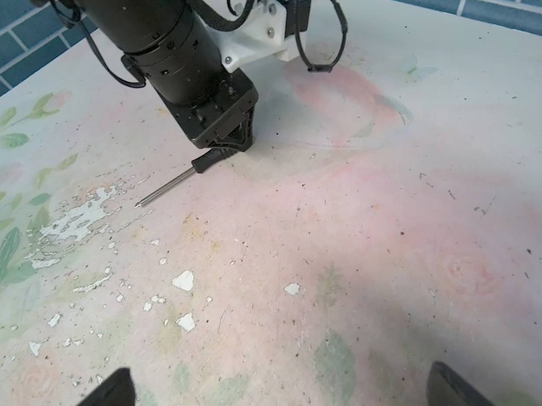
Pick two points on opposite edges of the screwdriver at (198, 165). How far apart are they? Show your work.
Real size ≈ 11.0 cm
Opposite edges: (142, 198), (229, 147)
Apparent size = √((229 − 142)² + (198 − 147)²) = 101 px
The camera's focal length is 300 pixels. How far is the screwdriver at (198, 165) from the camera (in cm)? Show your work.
Depth = focal length × real size / apparent size = 300 × 11.0 / 101 = 32.7 cm
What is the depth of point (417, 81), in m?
0.347
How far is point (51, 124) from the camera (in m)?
0.428
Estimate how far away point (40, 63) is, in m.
0.562
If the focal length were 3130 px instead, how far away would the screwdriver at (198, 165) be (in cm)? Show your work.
Depth = focal length × real size / apparent size = 3130 × 11.0 / 101 = 340.9 cm
